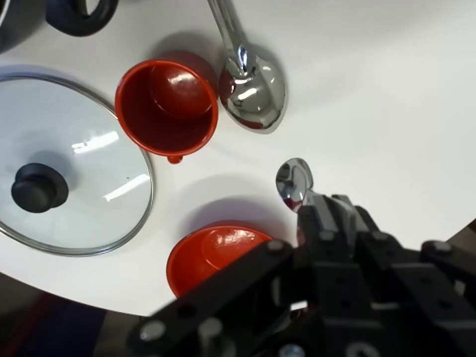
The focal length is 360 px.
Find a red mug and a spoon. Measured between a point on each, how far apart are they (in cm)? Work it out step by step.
Red mug: at (166, 99), depth ≈ 40.2 cm
Spoon: at (252, 87), depth ≈ 39.0 cm
Gap in the image plane ≈ 9.6 cm
Depth gap = 40.2 − 39.0 = 1.2 cm
Straight-line distance = √(gap in the image plane² + depth gap²) = √(9.6² + 1.2²) = 9.7 cm
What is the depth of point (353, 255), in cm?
13.6
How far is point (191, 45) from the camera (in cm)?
38.1
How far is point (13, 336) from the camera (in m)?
1.512
